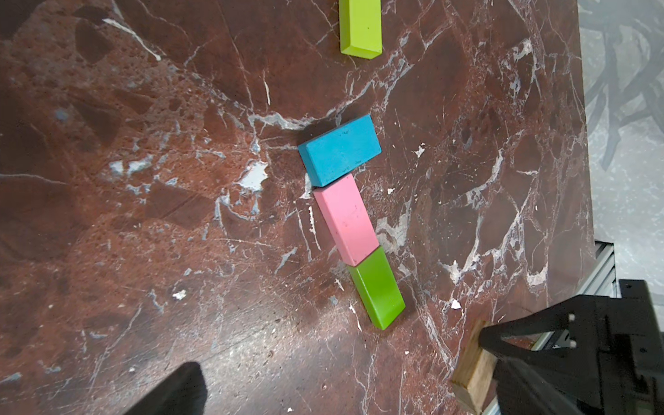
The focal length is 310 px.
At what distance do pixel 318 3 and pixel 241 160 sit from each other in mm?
121

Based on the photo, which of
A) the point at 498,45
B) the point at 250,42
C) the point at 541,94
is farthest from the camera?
the point at 541,94

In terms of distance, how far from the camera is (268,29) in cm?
20.3

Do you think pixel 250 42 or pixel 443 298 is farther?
pixel 443 298

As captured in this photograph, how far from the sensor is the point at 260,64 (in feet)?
0.661

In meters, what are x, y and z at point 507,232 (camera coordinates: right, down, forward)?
(0.221, 0.029, 0.373)

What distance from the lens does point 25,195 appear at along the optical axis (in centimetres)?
15.0

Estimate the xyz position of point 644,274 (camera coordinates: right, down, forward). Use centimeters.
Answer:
(61.2, 12.2, 56.5)

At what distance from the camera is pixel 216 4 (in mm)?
186

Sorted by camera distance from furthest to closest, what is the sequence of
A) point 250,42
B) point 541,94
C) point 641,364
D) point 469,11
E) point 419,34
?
1. point 541,94
2. point 469,11
3. point 419,34
4. point 250,42
5. point 641,364

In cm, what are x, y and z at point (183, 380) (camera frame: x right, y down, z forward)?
(-4.1, 4.5, 8.9)

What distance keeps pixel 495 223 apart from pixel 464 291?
0.089 m

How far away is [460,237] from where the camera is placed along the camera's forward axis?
0.323 m

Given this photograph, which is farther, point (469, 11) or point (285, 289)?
point (469, 11)

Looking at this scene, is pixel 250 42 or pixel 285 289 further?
pixel 285 289

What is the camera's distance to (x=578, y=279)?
503 mm

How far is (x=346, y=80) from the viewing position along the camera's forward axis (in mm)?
237

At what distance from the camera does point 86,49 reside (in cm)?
15.7

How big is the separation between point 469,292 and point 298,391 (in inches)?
8.30

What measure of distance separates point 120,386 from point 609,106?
0.756m

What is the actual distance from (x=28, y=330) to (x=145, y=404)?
0.396ft

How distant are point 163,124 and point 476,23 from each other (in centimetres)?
31.9

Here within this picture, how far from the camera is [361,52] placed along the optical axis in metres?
0.233
